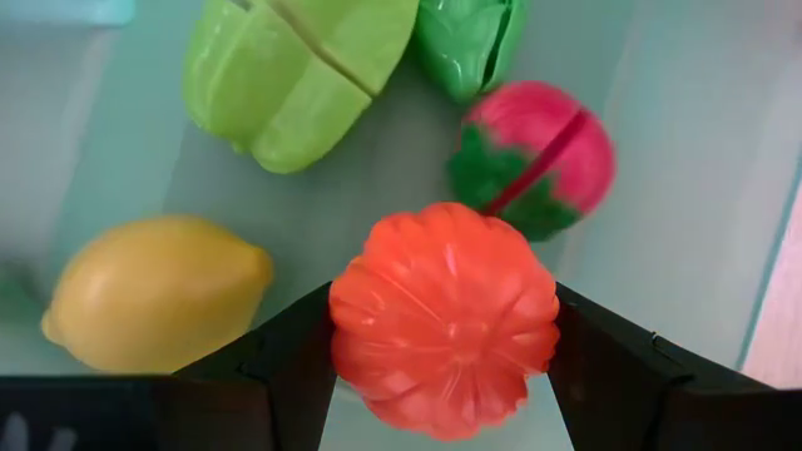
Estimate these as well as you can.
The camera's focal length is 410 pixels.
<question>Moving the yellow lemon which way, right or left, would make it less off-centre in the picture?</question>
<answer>right</answer>
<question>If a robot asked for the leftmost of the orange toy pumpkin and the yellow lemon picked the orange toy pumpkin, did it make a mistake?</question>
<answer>yes</answer>
